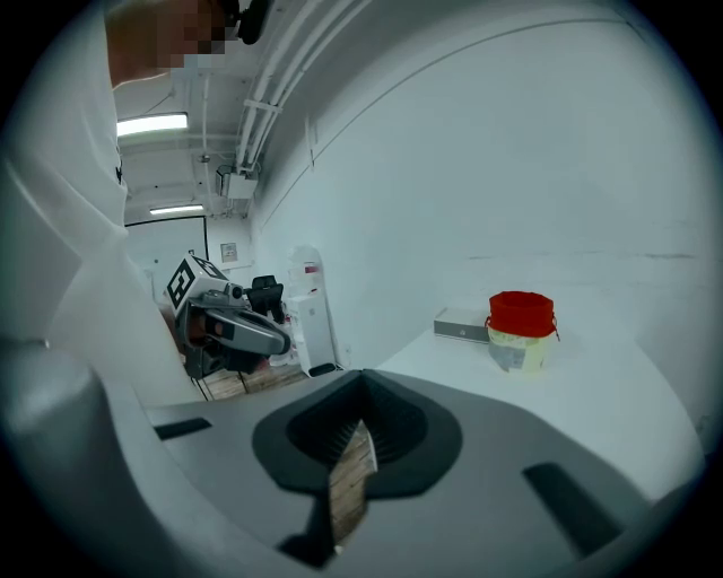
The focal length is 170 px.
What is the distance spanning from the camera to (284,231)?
214.9 cm

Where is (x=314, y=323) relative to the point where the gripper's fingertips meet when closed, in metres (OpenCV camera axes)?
(-0.409, 0.288, 1.414)

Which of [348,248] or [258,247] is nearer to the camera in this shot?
[348,248]

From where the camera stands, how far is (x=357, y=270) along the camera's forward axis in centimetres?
120.2

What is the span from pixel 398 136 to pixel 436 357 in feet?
3.612

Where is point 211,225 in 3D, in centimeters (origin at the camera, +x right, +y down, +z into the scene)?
(-385.0, -159.6, 347.4)

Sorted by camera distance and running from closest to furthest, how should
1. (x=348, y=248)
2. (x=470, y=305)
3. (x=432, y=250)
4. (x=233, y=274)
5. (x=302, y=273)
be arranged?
(x=470, y=305) → (x=432, y=250) → (x=348, y=248) → (x=302, y=273) → (x=233, y=274)

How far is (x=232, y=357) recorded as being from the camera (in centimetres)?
19.2

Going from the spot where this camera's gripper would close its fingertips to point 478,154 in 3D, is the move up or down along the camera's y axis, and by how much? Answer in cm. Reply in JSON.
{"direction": "up", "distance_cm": 60.4}

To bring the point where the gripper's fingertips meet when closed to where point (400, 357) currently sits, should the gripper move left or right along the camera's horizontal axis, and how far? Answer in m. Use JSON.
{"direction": "right", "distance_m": 0.147}

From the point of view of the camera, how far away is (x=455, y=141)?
56.5 cm

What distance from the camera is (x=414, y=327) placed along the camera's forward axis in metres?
0.923

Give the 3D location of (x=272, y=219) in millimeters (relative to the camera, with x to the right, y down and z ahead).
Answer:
(-1387, -1068, 2449)

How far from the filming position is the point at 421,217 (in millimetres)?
779

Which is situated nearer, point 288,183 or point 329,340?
point 329,340

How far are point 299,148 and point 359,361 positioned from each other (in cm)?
227.4

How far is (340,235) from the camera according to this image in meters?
1.278

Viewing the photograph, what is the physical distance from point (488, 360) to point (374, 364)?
926mm

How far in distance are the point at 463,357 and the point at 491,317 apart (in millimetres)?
157

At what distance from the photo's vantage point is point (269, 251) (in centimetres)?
280.3

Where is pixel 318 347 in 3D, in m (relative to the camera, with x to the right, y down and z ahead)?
(-0.398, 0.579, 1.547)

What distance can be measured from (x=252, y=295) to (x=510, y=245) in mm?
2453

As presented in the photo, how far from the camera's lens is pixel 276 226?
2.367 m

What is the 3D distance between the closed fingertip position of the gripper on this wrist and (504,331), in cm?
47.4

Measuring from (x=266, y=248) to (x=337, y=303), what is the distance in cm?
234.1

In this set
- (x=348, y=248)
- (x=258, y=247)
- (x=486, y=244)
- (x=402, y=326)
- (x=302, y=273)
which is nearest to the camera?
(x=486, y=244)

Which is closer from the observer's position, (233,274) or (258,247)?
(258,247)
